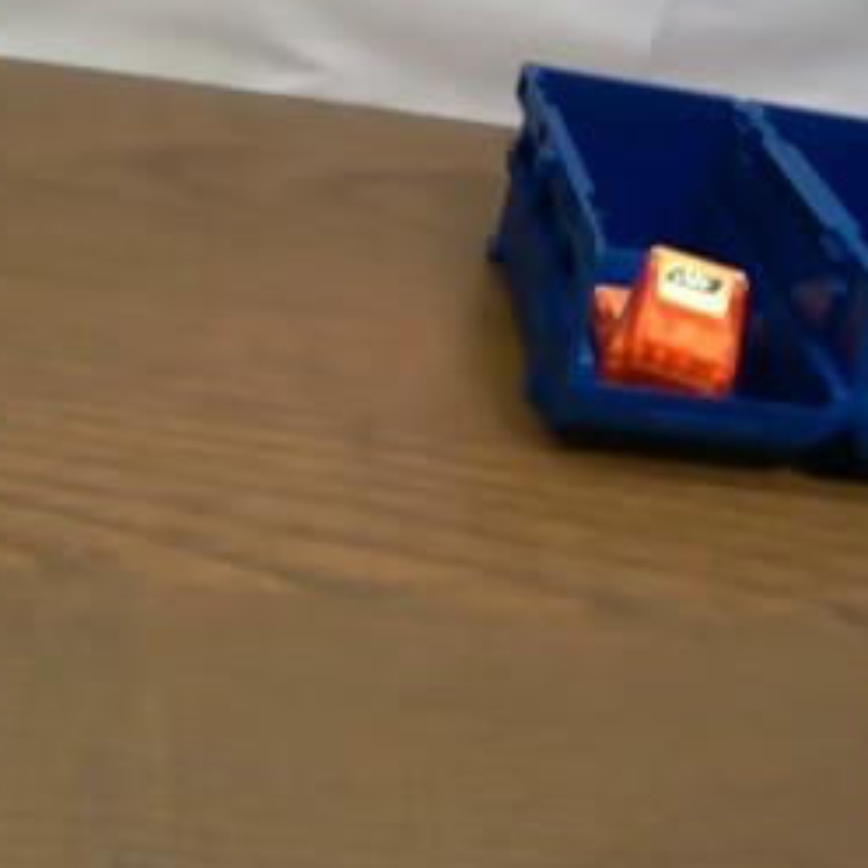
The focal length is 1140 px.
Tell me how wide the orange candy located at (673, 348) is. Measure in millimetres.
40mm
